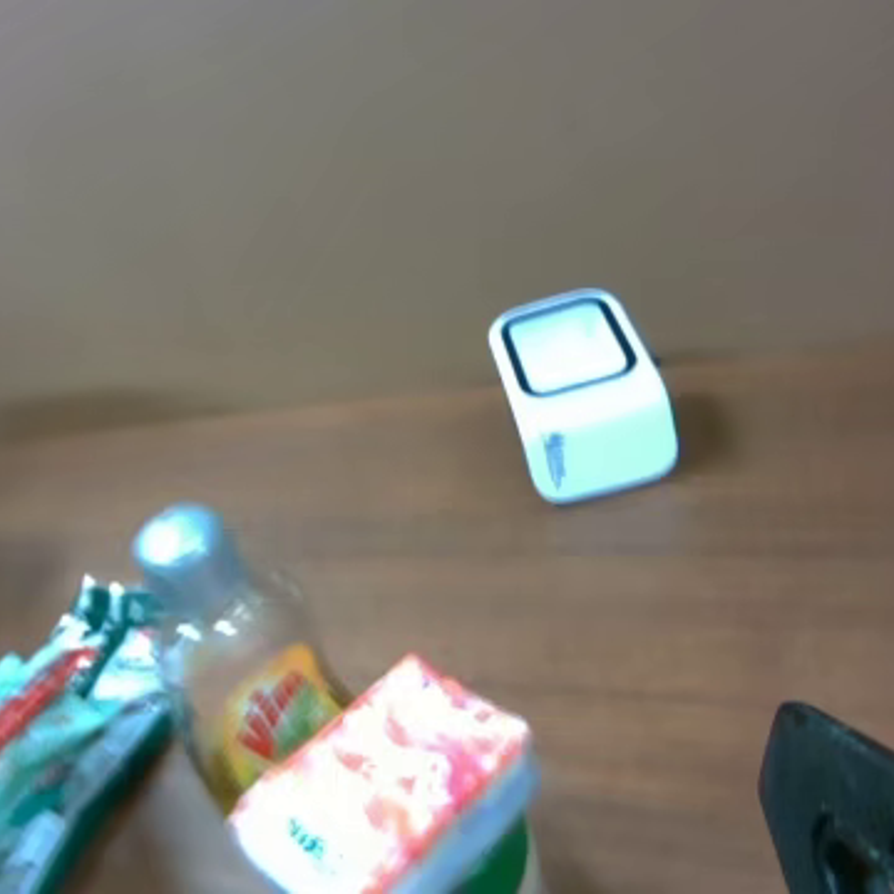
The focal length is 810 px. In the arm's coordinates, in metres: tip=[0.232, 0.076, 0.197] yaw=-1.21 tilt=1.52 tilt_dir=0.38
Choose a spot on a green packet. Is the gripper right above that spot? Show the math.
Green packet: pixel (75, 711)
Spot straight below the gripper: below the picture
Offset right in the picture: about -0.213 m
Offset up in the picture: about 0.230 m
Picture right, in the arm's axes = (cos(yaw), sin(yaw)) = (cos(-1.21), sin(-1.21)) = (0.353, -0.936)
Picture up, in the arm's axes = (-sin(yaw), cos(yaw)) = (0.936, 0.353)
Move = offset right * picture right + offset up * picture up = -0.213 * (0.353, -0.936) + 0.230 * (0.936, 0.353) = (0.140, 0.281) m
Target = tip + move = (0.232, 0.076) + (0.140, 0.281) = (0.372, 0.357) m
Length of the move = sqrt(0.140^2 + 0.281^2) = 0.314 m
Lined up (within 0.02 m)? 0.314 >= 0.02, so no
